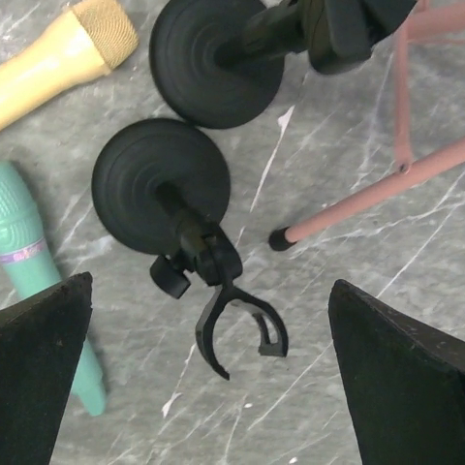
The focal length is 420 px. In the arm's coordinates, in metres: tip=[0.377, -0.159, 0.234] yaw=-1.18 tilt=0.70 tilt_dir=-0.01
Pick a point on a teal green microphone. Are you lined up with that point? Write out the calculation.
Teal green microphone: at (0, 205)
Going straight down, the gripper lands at: (167, 229)
Offset right in the picture ≈ -0.099 m
Offset up in the picture ≈ 0.001 m
Picture right, in the arm's axes = (cos(yaw), sin(yaw)) = (cos(-1.18), sin(-1.18)) = (0.381, -0.925)
Picture up, in the arm's axes = (-sin(yaw), cos(yaw)) = (0.925, 0.381)
Move = offset right × picture right + offset up × picture up = -0.099 × (0.381, -0.925) + 0.001 × (0.925, 0.381) = (-0.037, 0.092) m
Target = tip + move = (0.377, -0.159) + (-0.037, 0.092) = (0.340, -0.067) m
Distance to move = √((-0.037)² + 0.092²) = 0.099 m
Lined up (within 0.02 m)? 0.099 ≥ 0.02, so no
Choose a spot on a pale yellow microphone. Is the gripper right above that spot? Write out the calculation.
Pale yellow microphone: at (89, 39)
Going straight down, the gripper lands at: (167, 229)
Offset right in the picture ≈ -0.033 m
Offset up in the picture ≈ 0.109 m
Picture right, in the arm's axes = (cos(yaw), sin(yaw)) = (cos(-1.18), sin(-1.18)) = (0.381, -0.925)
Picture up, in the arm's axes = (-sin(yaw), cos(yaw)) = (0.925, 0.381)
Move = offset right × picture right + offset up × picture up = -0.033 × (0.381, -0.925) + 0.109 × (0.925, 0.381) = (0.088, 0.072) m
Target = tip + move = (0.377, -0.159) + (0.088, 0.072) = (0.465, -0.087) m
Distance to move = √(0.088² + 0.072²) = 0.114 m
Lined up (within 0.02 m)? 0.114 ≥ 0.02, so no
